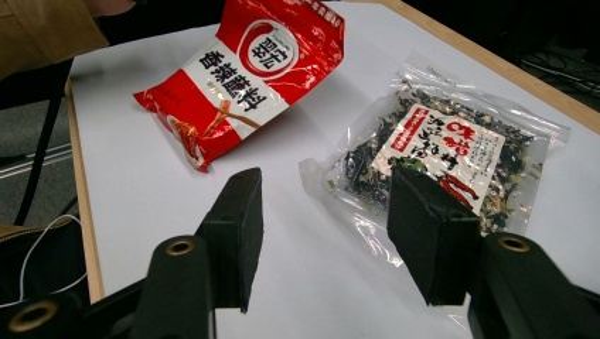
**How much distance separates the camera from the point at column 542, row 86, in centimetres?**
42.3 centimetres

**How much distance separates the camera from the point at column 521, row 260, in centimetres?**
6.1 centimetres

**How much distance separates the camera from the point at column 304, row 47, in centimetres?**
31.8 centimetres

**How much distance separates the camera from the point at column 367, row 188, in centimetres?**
27.4 centimetres

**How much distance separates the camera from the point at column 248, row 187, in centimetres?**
8.8 centimetres

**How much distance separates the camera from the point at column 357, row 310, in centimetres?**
22.4 centimetres

